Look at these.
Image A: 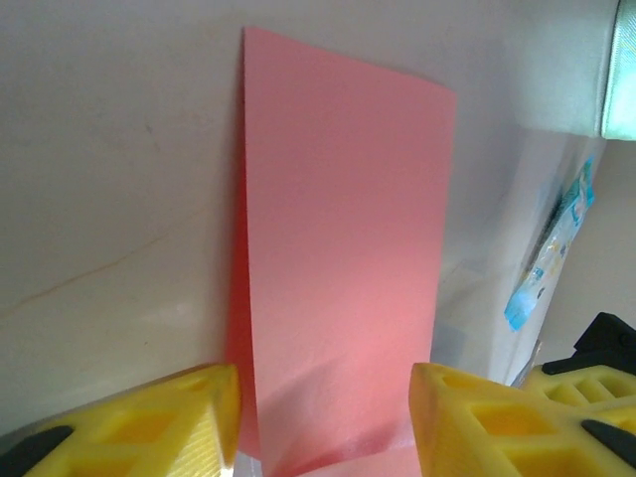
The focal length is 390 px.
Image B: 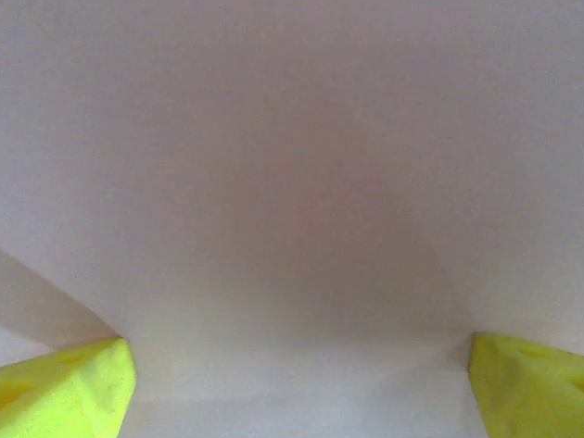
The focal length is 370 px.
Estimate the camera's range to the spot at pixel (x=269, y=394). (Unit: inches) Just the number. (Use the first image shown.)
3.9

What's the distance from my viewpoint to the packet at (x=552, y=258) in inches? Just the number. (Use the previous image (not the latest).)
14.5

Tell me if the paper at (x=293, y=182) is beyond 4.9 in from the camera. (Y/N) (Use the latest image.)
N

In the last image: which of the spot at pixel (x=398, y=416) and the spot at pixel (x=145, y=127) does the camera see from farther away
spot at pixel (x=398, y=416)

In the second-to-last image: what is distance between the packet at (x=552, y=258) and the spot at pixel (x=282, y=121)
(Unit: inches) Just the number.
14.4

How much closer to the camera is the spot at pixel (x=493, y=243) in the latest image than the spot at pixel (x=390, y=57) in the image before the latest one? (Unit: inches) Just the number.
1.1

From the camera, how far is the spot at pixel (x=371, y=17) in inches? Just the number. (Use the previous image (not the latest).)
3.9

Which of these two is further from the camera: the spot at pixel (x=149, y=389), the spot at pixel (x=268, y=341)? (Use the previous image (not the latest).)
spot at pixel (x=268, y=341)

